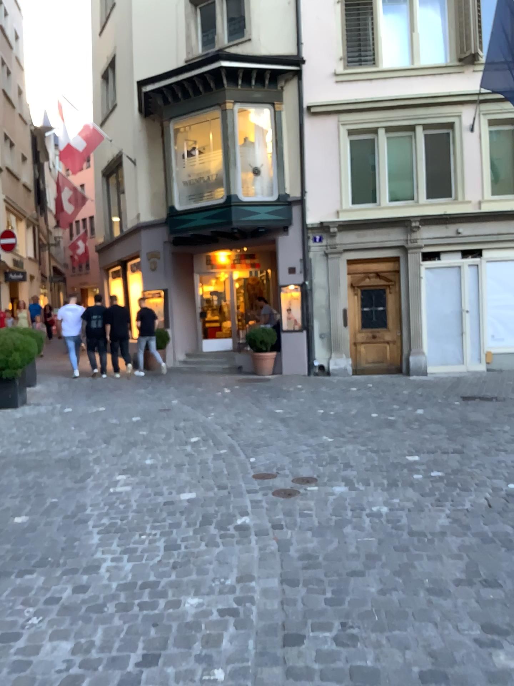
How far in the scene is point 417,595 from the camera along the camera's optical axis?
249 cm

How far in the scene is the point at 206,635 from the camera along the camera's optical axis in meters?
2.26

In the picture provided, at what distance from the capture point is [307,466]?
15.3 ft

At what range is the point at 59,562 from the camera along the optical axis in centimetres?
297

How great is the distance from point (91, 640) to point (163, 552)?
85 centimetres

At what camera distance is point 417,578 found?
8.68ft

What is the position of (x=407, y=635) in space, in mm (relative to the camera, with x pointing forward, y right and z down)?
(2193, 574, 1138)

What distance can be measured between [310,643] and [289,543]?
0.94 m

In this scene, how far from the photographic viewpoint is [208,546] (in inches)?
123

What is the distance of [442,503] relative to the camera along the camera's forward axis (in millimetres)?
3654

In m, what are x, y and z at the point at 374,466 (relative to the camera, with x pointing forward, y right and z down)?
(4.59, 0.95, 1.04)

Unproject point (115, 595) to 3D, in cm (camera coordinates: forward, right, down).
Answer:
(260, -63, 117)

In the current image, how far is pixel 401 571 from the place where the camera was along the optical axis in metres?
2.73

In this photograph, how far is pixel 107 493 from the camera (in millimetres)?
4121
